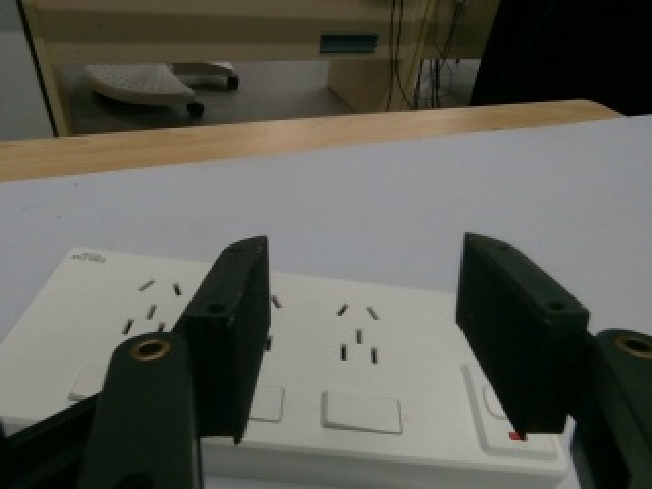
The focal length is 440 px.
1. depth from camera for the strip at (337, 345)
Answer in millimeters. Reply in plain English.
It's about 185 millimetres away.
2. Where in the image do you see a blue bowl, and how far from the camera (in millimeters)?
I can't find the blue bowl in this picture.
